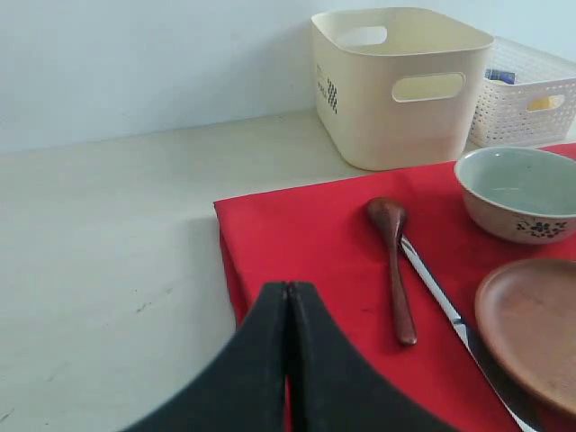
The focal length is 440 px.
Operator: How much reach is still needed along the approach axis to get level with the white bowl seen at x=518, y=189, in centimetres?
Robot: 33.0
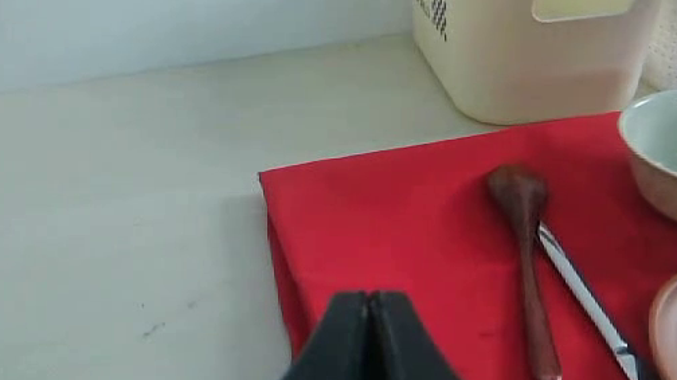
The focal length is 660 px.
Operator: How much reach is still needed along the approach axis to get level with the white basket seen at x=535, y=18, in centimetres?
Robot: 37.8
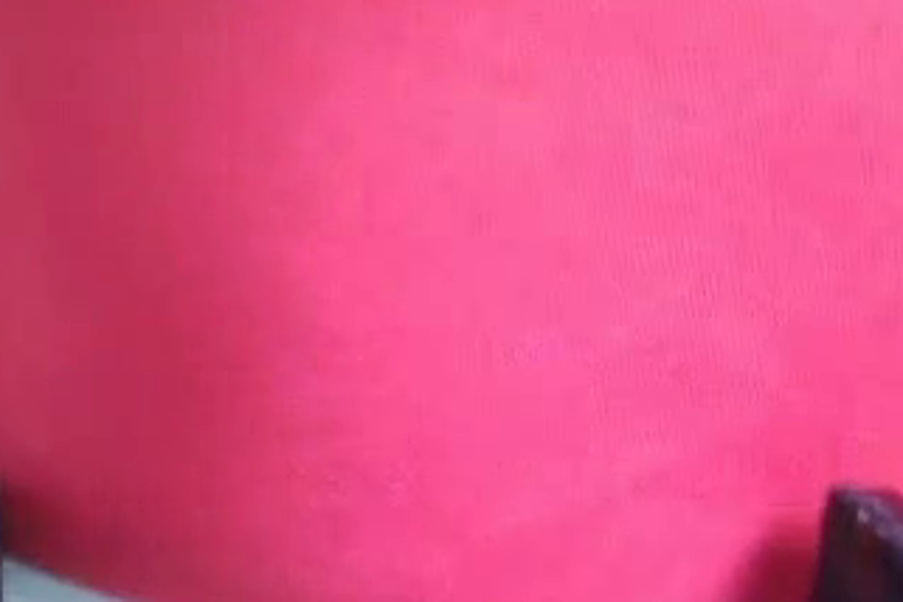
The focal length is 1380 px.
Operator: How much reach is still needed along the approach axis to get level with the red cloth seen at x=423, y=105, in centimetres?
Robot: 1.0
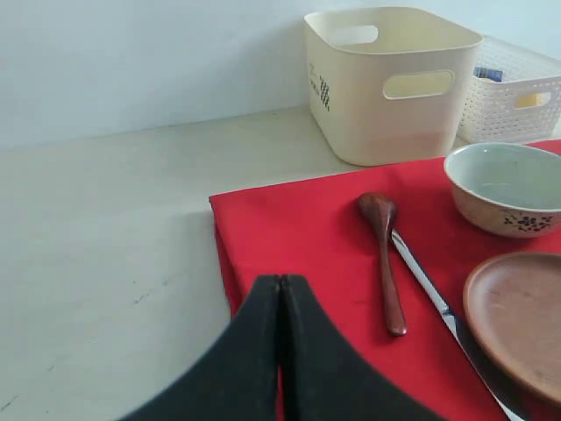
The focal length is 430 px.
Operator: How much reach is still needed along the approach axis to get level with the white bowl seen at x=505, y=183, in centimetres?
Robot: 33.1
